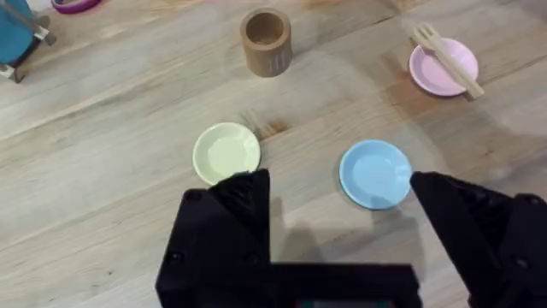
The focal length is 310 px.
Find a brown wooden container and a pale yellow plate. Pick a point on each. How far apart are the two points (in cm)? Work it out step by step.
Brown wooden container: at (265, 29), depth ≈ 38.2 cm
Pale yellow plate: at (226, 148), depth ≈ 37.2 cm
Gap in the image plane ≈ 15.3 cm
Depth gap = 38.2 - 37.2 = 1.0 cm
Total distance = √(gap in the image plane² + depth gap²) = √(15.3² + 1.0²) = 15.3 cm
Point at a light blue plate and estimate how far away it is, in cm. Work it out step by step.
Position in the image: (374, 165)
Opposite edges: (375, 140), (375, 209)
Apparent size = 209 - 140 = 69 px
Physical size ≈ 7.7 cm
Depth = focal length · physical size / apparent size = 310 · 7.7 / 69 = 34.6 cm
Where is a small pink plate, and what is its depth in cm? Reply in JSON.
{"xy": [432, 77], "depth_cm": 38.1}
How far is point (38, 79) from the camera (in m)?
0.42
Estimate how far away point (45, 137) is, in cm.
39.6
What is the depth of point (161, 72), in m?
0.41
